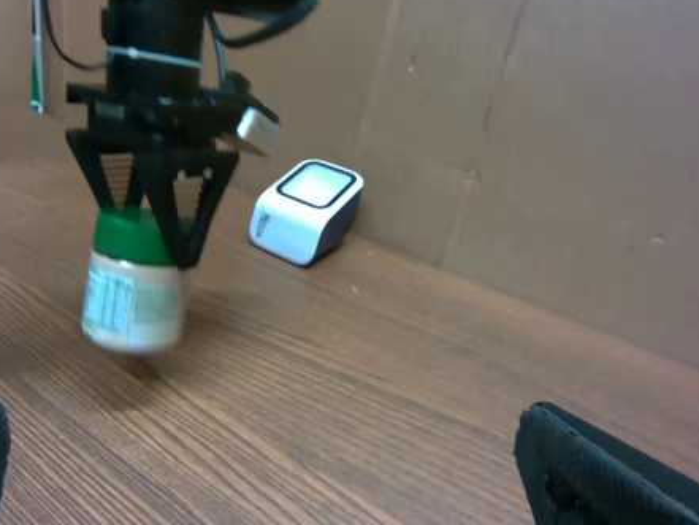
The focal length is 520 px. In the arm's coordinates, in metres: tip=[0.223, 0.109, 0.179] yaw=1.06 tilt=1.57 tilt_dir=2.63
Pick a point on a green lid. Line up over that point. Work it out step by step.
Green lid: pixel (129, 238)
Going straight down, the gripper lands: below the image
Error right in the image ~ -0.076 m
Error up in the image ~ 0.207 m
Image right, in the arm's axes = (cos(yaw), sin(yaw)) = (cos(1.06), sin(1.06)) = (0.489, 0.872)
Image up, in the arm's axes = (-sin(yaw), cos(yaw)) = (-0.872, 0.489)
Move = error right * image right + error up * image up = -0.076 * (0.489, 0.872) + 0.207 * (-0.872, 0.489) = (-0.218, 0.035) m
Target = tip + move = (0.223, 0.109) + (-0.218, 0.035) = (0.005, 0.144) m
Length of the move = sqrt((-0.218)**2 + 0.035**2) = 0.221 m
Lined up before the move (within 0.02 m)? 0.221 >= 0.02, so no
